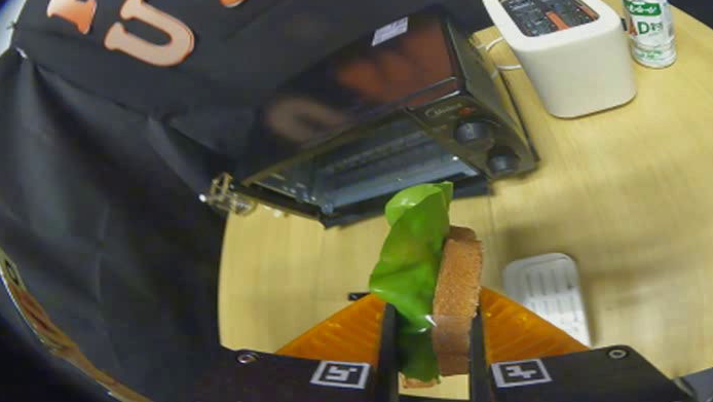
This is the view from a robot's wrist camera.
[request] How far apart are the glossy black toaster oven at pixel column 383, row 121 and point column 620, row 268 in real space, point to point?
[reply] Around 273 mm, point to point.
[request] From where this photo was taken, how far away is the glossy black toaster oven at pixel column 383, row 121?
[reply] 266 mm from the camera.
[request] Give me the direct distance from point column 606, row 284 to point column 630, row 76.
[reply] Roughly 258 mm.
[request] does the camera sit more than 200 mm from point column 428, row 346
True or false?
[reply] false
